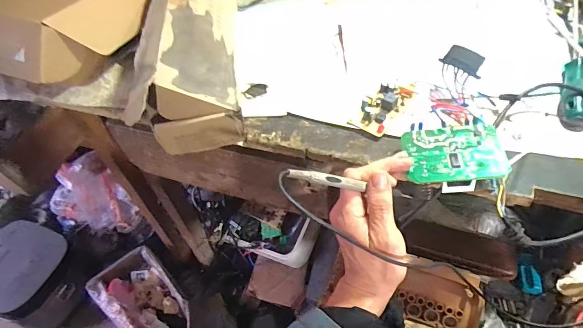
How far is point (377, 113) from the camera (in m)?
0.446
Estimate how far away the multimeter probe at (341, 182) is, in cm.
32.9
